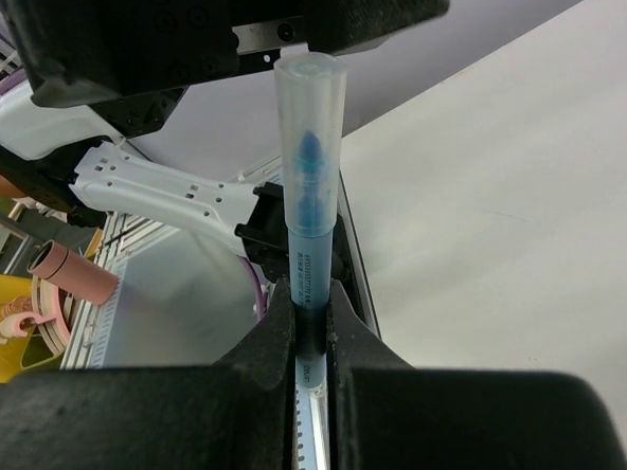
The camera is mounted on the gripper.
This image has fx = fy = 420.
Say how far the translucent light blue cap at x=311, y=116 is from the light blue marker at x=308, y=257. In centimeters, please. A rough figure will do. About 4 cm.
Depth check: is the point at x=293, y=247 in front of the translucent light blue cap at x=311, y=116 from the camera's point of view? Nope.
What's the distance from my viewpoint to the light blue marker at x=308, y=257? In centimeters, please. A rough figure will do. About 11 cm.
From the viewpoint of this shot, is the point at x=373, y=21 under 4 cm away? Nope.
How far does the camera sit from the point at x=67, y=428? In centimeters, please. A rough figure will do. About 3 cm.
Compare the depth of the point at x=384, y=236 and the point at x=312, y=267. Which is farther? The point at x=384, y=236.
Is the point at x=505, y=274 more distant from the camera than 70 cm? Nope.
